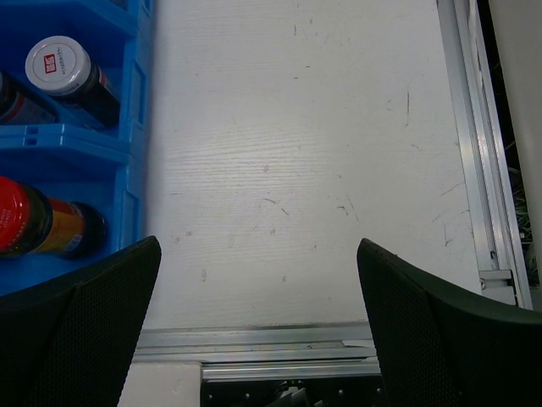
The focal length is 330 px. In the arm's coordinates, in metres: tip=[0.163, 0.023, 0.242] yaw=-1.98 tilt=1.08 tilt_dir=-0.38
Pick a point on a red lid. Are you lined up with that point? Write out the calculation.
Red lid: at (13, 198)
Spot straight below the gripper: (276, 261)
Offset right in the image: about -0.205 m
Offset up in the image: about 0.044 m
Image right, in the arm's axes = (cos(yaw), sin(yaw)) = (cos(-1.98), sin(-1.98)) = (-0.398, -0.917)
Image up, in the arm's axes = (-sin(yaw), cos(yaw)) = (0.917, -0.398)
Move = offset right * image right + offset up * image up = -0.205 * (-0.398, -0.917) + 0.044 * (0.917, -0.398) = (0.122, 0.170) m
Target = tip + move = (0.163, 0.023) + (0.122, 0.170) = (0.285, 0.193) m
Distance to move = sqrt(0.122^2 + 0.170^2) = 0.209 m
Lined up (within 0.02 m)? 0.209 >= 0.02, so no
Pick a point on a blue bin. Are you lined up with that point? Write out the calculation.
Blue bin: at (72, 161)
Spot straight below the gripper: (276, 261)
Offset right in the image: about -0.206 m
Offset up in the image: about 0.097 m
Image right, in the arm's axes = (cos(yaw), sin(yaw)) = (cos(-1.98), sin(-1.98)) = (-0.398, -0.917)
Image up, in the arm's axes = (-sin(yaw), cos(yaw)) = (0.917, -0.398)
Move = offset right * image right + offset up * image up = -0.206 * (-0.398, -0.917) + 0.097 * (0.917, -0.398) = (0.171, 0.150) m
Target = tip + move = (0.163, 0.023) + (0.171, 0.150) = (0.334, 0.173) m
Distance to move = sqrt(0.171^2 + 0.150^2) = 0.227 m
Lined up (within 0.02 m)? 0.227 >= 0.02, so no
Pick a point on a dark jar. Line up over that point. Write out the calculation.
Dark jar: at (38, 224)
Spot straight below the gripper: (276, 261)
Offset right in the image: about -0.197 m
Offset up in the image: about 0.027 m
Image right, in the arm's axes = (cos(yaw), sin(yaw)) = (cos(-1.98), sin(-1.98)) = (-0.398, -0.917)
Image up, in the arm's axes = (-sin(yaw), cos(yaw)) = (0.917, -0.398)
Move = offset right * image right + offset up * image up = -0.197 * (-0.398, -0.917) + 0.027 * (0.917, -0.398) = (0.103, 0.170) m
Target = tip + move = (0.163, 0.023) + (0.103, 0.170) = (0.266, 0.193) m
Distance to move = sqrt(0.103^2 + 0.170^2) = 0.199 m
Already lined up (within 0.02 m)? 0.199 >= 0.02, so no
